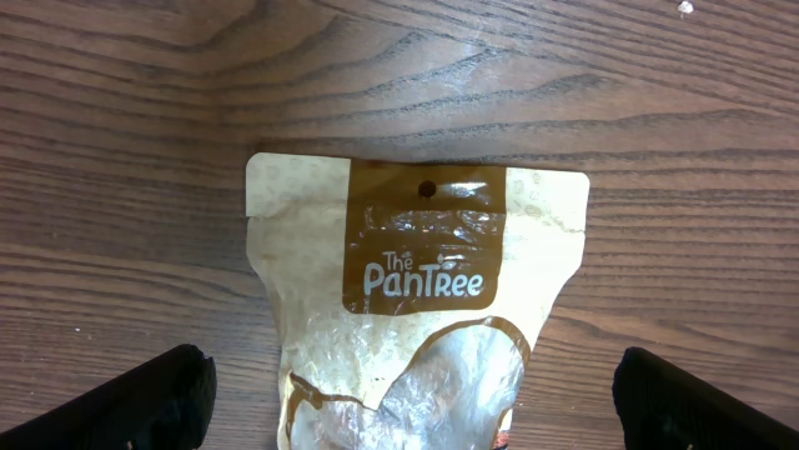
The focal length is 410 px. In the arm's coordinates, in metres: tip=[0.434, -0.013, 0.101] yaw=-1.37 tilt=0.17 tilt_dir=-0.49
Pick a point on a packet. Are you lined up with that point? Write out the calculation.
Packet: at (415, 258)
Going straight down, the gripper lands at: (378, 244)
Gap right in the picture ≈ 0.016 m
Gap up in the picture ≈ -0.006 m
Picture right, in the arm's axes = (cos(yaw), sin(yaw)) = (cos(-1.37), sin(-1.37)) = (0.199, -0.980)
Picture up, in the arm's axes = (-sin(yaw), cos(yaw)) = (0.980, 0.199)
Move = gap right × picture right + gap up × picture up = 0.016 × (0.199, -0.980) + (-0.006) × (0.980, 0.199) = (-0.003, -0.017) m
Goal = tip + move = (0.434, -0.013) + (-0.003, -0.017) = (0.431, -0.030) m
Distance to move = √((-0.003)² + (-0.017)²) = 0.017 m
Lined up (within 0.02 m)? 0.017 < 0.02, so yes
